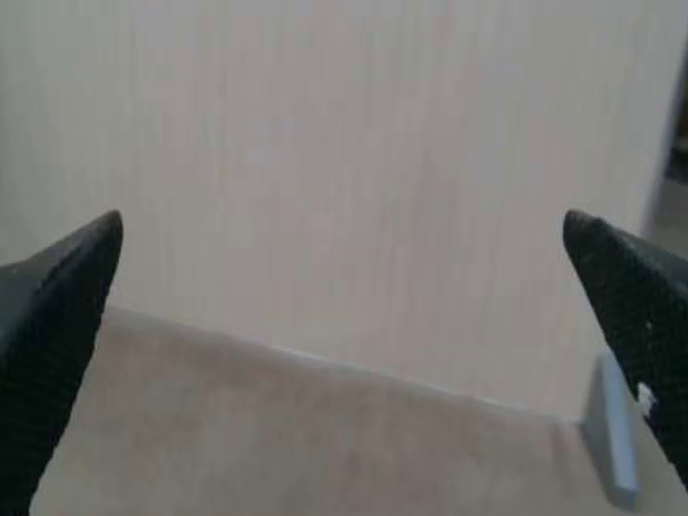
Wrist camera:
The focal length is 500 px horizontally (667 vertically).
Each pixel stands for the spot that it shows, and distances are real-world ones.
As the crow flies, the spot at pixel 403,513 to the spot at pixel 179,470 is 30 cm.
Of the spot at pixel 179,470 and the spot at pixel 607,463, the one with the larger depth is the spot at pixel 607,463.
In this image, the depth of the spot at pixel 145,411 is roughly 75 cm.
